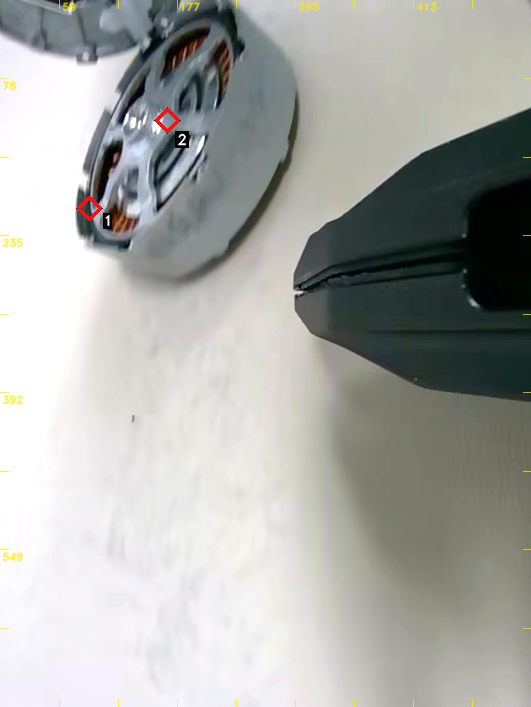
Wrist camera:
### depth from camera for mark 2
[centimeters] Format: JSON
{"answer_cm": 16.4}

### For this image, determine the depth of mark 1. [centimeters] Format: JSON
{"answer_cm": 17.9}

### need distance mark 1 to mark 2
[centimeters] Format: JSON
{"answer_cm": 4.3}

